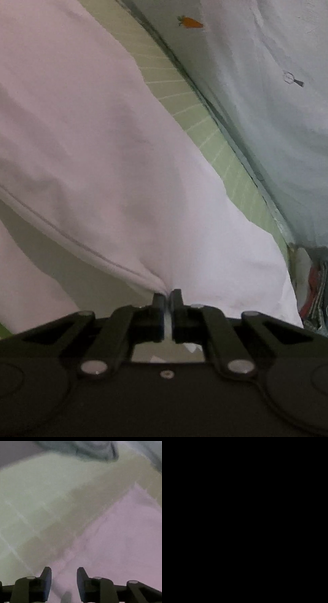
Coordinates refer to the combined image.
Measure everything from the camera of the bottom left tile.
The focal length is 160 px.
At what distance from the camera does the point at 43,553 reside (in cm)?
23.1

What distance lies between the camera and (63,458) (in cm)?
40.1

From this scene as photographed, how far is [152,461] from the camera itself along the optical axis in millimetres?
590

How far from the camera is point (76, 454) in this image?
16.77 inches

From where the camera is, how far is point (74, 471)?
1.242ft

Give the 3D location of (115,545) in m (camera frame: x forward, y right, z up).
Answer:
(0.283, 0.060, -0.041)

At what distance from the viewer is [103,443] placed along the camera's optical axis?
0.442 meters

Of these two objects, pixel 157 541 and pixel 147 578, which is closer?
pixel 147 578

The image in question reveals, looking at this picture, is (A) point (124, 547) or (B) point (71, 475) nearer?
(A) point (124, 547)

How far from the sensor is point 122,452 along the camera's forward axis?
555 mm

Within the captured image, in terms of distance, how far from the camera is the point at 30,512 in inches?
10.57

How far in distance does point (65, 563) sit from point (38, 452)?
0.977 feet

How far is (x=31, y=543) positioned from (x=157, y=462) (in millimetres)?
580

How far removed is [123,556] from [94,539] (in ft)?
0.194

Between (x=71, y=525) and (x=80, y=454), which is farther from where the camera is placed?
(x=80, y=454)

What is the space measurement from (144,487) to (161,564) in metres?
0.240

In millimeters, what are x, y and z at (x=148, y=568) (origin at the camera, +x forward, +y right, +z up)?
(277, 126, -83)
